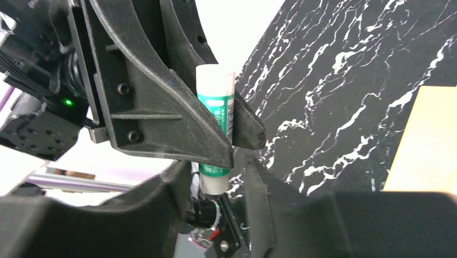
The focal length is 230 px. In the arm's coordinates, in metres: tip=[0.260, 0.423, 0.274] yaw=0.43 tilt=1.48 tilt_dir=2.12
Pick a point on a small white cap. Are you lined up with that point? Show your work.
Small white cap: at (214, 185)
Spot straight below the gripper: (216, 158)
Offset right in the image: about 0.007 m
Offset up in the image: about -0.021 m
Image right, in the arm's axes = (cos(yaw), sin(yaw)) = (cos(0.43), sin(0.43)) = (0.909, 0.417)
Image up, in the arm's axes = (-sin(yaw), cos(yaw)) = (-0.417, 0.909)
Move = offset right * image right + offset up * image up = 0.007 * (0.909, 0.417) + (-0.021) * (-0.417, 0.909) = (0.015, -0.016) m
Target = tip + move = (0.260, 0.423) + (0.015, -0.016) = (0.275, 0.407) m
Length of the move = sqrt(0.015^2 + (-0.016)^2) = 0.022 m
Lined up (within 0.02 m)? 0.022 >= 0.02, so no
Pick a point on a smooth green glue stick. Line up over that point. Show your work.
Smooth green glue stick: at (214, 75)
Spot straight below the gripper: (216, 158)
Offset right in the image: about 0.044 m
Offset up in the image: about 0.018 m
Image right, in the arm's axes = (cos(yaw), sin(yaw)) = (cos(0.43), sin(0.43)) = (0.909, 0.417)
Image up, in the arm's axes = (-sin(yaw), cos(yaw)) = (-0.417, 0.909)
Move = offset right * image right + offset up * image up = 0.044 * (0.909, 0.417) + 0.018 * (-0.417, 0.909) = (0.032, 0.035) m
Target = tip + move = (0.260, 0.423) + (0.032, 0.035) = (0.292, 0.458) m
Length of the move = sqrt(0.032^2 + 0.035^2) = 0.047 m
Lined up already (within 0.02 m)? 0.047 >= 0.02, so no
